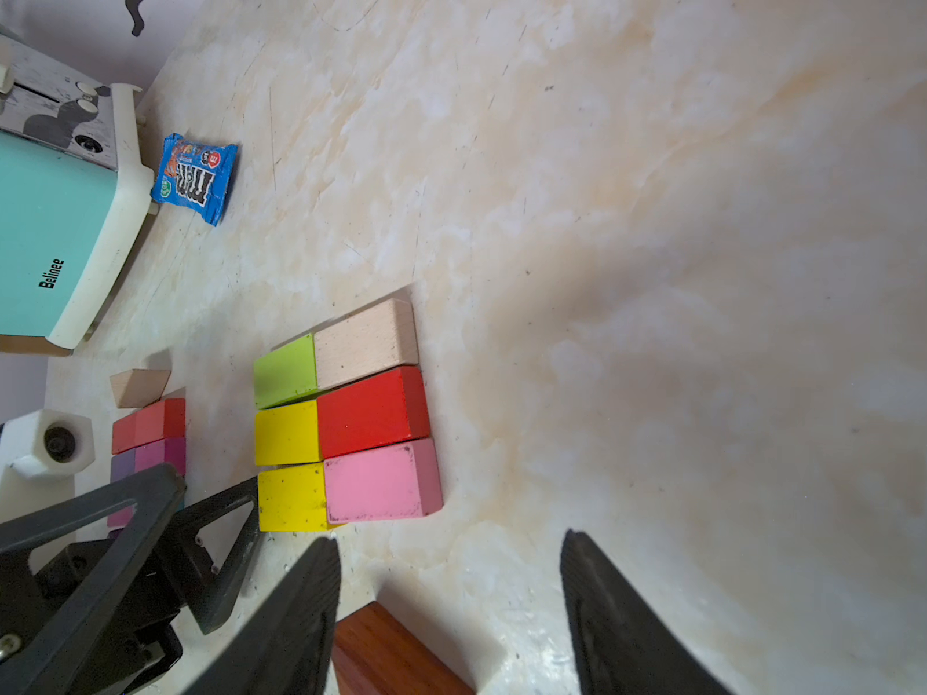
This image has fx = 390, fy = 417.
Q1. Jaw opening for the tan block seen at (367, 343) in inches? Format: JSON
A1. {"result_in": 1.2}

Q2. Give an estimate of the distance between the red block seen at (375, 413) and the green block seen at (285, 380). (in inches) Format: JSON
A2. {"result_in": 3.0}

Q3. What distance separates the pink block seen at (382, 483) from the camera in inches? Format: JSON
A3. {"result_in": 6.9}

